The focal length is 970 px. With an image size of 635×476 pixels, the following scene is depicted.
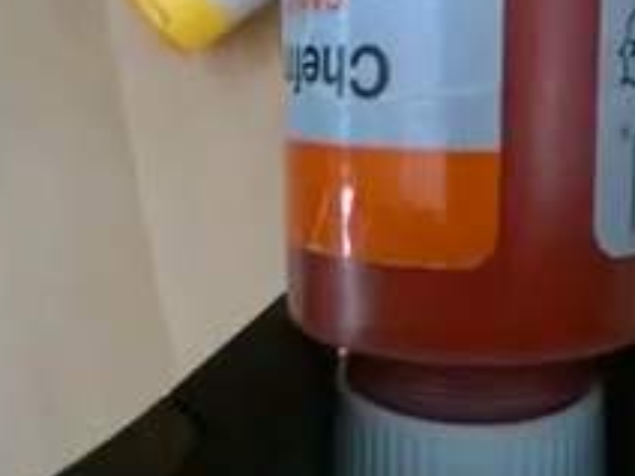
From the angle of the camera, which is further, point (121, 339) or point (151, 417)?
point (121, 339)

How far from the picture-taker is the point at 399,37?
0.247 ft

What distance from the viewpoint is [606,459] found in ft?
0.294

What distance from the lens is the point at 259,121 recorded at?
0.301 metres

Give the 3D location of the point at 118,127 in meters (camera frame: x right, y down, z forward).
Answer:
(-0.065, -0.037, 0.321)

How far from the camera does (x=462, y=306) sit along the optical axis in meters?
0.078

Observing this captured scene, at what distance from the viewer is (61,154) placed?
1.079 ft

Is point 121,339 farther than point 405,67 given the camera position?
Yes

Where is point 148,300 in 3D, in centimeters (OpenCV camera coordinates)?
(-5.4, 1.9, 31.5)

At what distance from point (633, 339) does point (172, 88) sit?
24.9cm

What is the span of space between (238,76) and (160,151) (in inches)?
1.41

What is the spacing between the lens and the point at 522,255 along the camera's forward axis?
7.7 cm

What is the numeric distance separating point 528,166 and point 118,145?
0.260m

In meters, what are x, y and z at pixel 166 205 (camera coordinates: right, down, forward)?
(-0.048, -0.011, 0.313)

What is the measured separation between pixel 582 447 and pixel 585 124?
2.9cm

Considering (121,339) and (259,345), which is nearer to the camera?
(259,345)

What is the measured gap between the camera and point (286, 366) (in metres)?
0.081

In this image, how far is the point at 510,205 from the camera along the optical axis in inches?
2.99

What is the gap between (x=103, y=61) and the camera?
0.323 meters

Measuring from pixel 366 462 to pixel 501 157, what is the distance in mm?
30
